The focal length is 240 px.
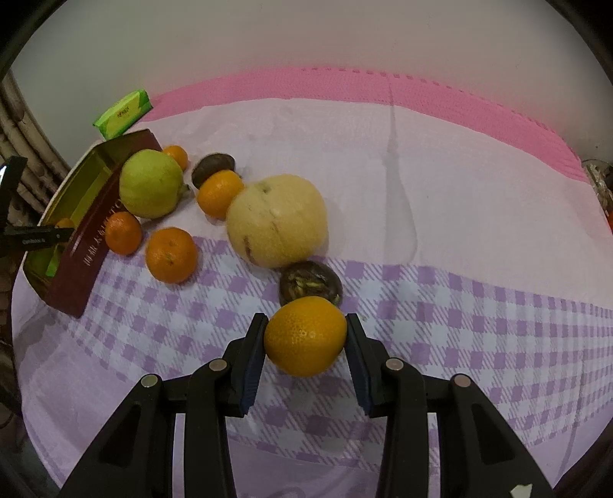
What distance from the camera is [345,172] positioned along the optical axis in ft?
0.664

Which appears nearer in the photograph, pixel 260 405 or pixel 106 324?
pixel 260 405

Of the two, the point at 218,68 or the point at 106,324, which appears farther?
the point at 218,68

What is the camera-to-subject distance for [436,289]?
0.141m

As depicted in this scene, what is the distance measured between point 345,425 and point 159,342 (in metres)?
0.141

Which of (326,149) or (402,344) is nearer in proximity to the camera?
(402,344)

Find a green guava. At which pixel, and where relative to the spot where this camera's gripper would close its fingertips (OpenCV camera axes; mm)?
(150, 183), offset (-129, -100, 31)

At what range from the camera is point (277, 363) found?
102mm

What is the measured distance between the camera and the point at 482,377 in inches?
4.40

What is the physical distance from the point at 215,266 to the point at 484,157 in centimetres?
32.0

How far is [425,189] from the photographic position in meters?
0.186

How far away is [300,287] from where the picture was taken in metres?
0.134

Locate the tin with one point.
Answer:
(86, 245)

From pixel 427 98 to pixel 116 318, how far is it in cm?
49.1

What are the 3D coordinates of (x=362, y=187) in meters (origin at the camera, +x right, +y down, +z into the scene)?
(0.050, -0.063, 0.192)

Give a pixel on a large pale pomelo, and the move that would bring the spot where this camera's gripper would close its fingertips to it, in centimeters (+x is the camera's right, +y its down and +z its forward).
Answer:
(276, 220), offset (-1.6, -5.8, -0.4)

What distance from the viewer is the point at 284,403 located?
0.403 ft

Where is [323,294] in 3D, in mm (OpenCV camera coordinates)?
(11, 20, 132)

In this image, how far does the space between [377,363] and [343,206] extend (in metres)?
0.133

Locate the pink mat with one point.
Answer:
(345, 86)

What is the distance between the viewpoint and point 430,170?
0.197m
